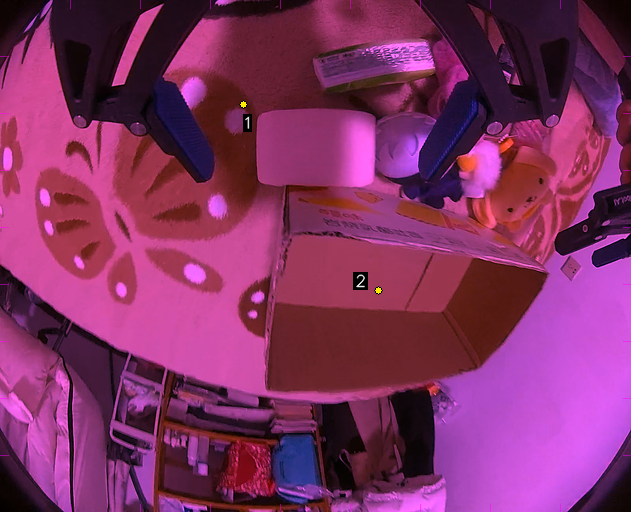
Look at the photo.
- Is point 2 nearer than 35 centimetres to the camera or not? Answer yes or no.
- yes
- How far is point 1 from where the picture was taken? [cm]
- 16.0 centimetres
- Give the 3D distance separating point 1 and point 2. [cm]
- 23.4 centimetres
